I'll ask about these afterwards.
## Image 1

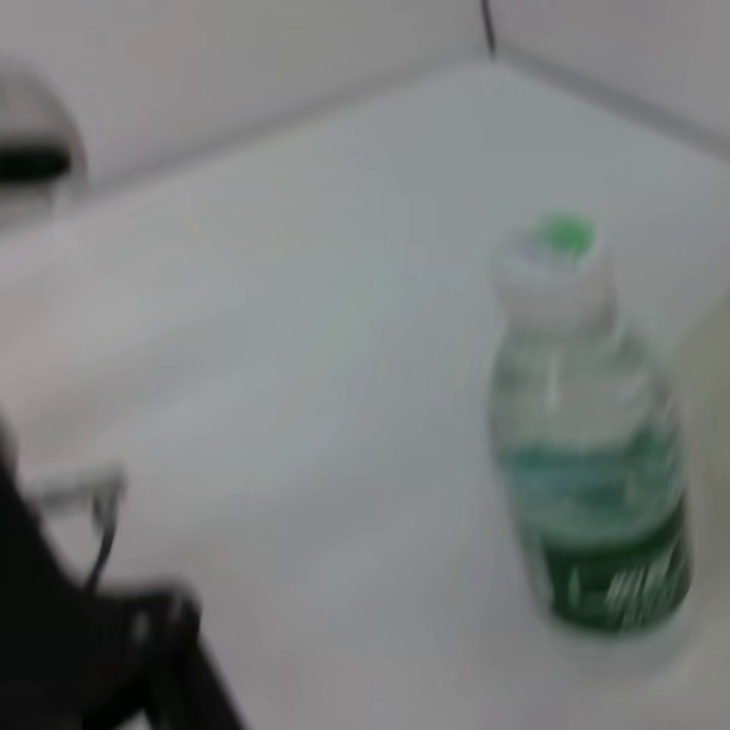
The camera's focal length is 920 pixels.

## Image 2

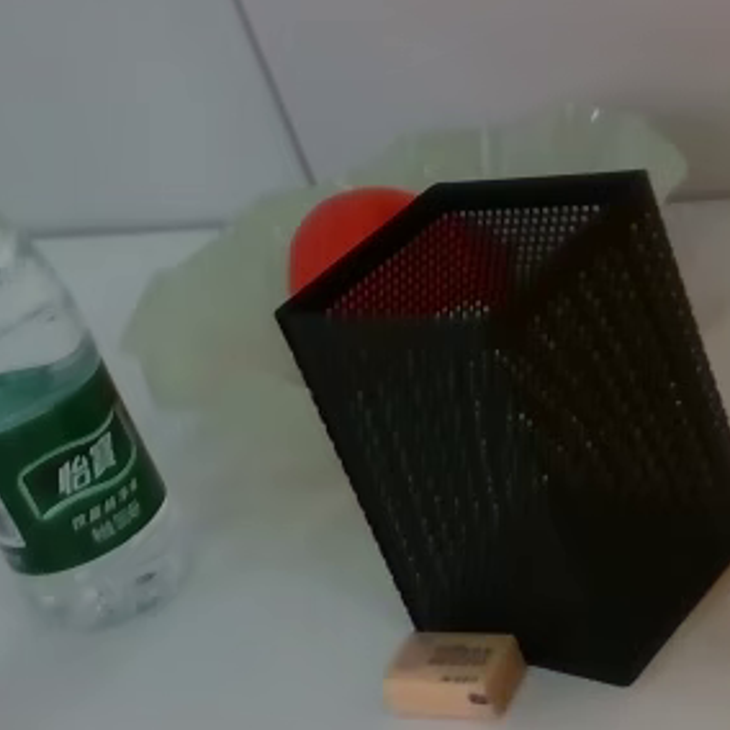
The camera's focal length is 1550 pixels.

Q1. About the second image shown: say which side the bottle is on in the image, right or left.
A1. Left.

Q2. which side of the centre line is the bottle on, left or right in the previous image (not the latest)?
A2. Right.

